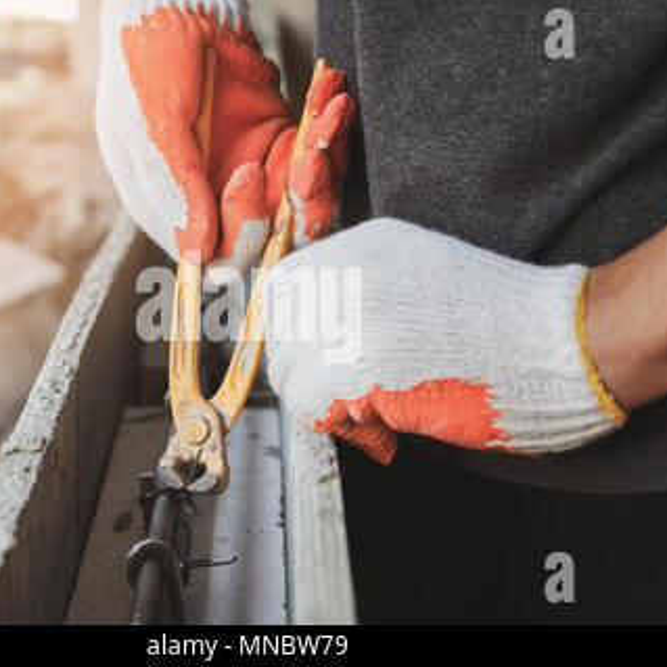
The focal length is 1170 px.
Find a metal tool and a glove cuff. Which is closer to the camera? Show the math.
Metal tool: pixel (233, 394), depth ≈ 68.9 cm
Glove cuff: pixel (590, 362), depth ≈ 57.8 cm
Compare the depths: 57.8 < 68.9
Answer: glove cuff
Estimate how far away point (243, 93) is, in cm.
75.3
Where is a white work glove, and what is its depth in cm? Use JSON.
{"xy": [433, 346], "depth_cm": 60.5}
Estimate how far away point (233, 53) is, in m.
0.740
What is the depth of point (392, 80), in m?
0.658
